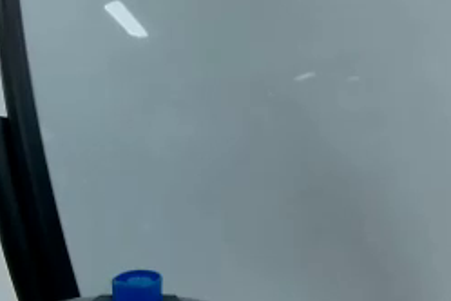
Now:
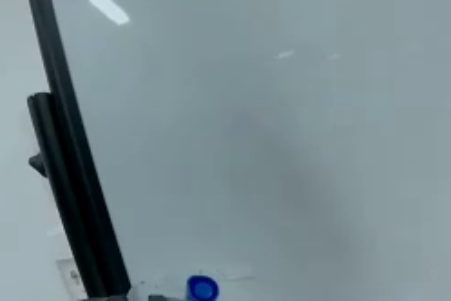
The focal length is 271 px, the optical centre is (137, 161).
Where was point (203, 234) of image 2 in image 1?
out of view
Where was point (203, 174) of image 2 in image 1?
[214, 252]
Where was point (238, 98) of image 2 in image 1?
[274, 141]
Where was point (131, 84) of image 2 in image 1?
[113, 111]
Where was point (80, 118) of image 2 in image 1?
[43, 156]
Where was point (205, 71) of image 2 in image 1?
[225, 96]
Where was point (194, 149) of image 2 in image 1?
[202, 215]
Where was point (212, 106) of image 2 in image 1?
[234, 150]
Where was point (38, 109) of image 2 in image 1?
out of view
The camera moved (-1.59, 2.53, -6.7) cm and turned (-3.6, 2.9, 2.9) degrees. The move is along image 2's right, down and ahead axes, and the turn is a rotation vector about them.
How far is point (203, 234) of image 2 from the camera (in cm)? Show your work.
In image 1: out of view, so can't triangulate
Depth ~ 20.6 cm
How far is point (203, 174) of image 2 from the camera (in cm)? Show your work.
In image 1: (214, 252)
Lens distortion: too large to triangulate
Depth ~ 20.0 cm
